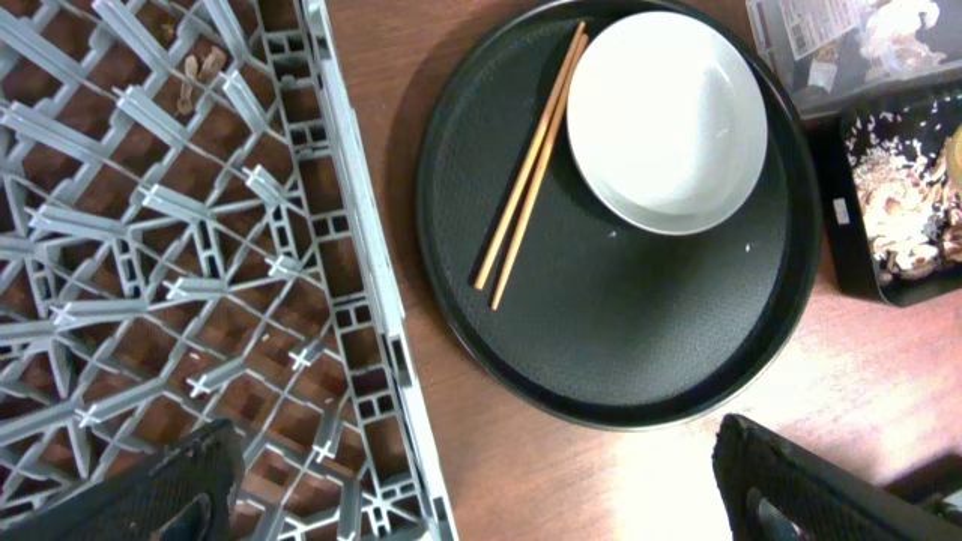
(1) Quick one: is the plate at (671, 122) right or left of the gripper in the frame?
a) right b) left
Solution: a
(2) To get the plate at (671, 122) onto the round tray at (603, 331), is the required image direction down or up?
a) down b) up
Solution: a
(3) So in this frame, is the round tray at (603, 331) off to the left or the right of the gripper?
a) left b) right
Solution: b
